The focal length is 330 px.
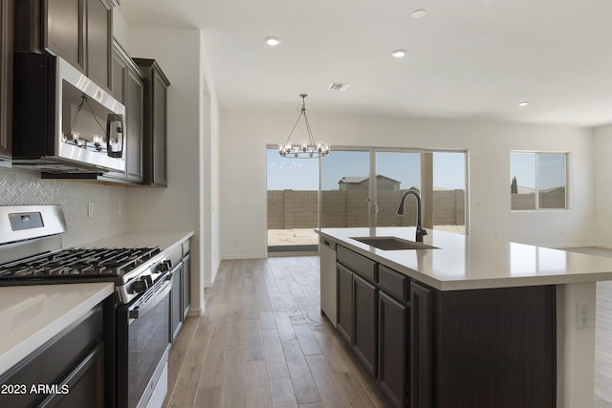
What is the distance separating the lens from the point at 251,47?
386cm

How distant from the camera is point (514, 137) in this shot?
7.77 metres

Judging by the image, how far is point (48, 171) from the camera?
188 cm

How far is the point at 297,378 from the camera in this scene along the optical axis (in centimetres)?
219

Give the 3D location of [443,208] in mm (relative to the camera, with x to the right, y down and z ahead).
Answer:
(3161, 110, 7645)

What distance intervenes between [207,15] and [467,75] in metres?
3.60

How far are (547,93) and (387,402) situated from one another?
5.86 meters

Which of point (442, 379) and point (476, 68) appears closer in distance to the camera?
point (442, 379)

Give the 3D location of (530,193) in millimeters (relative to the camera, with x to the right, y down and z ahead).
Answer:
(5396, -253, 7984)

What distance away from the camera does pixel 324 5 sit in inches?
118

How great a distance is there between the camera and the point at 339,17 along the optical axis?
10.5 ft

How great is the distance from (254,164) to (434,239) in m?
4.63

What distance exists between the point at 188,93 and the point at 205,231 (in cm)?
168

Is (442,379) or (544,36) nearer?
(442,379)

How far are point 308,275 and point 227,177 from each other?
265 centimetres

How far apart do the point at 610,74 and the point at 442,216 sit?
3821 mm

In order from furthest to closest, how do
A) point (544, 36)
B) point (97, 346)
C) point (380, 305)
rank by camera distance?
point (544, 36), point (380, 305), point (97, 346)

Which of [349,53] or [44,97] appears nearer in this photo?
[44,97]

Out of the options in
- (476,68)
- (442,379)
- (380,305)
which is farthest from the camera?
(476,68)

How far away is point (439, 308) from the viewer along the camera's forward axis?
1416mm

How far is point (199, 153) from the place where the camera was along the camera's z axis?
11.1 ft

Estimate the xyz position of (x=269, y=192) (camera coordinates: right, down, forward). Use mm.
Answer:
(-773, -241, 6969)

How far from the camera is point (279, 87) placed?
206 inches
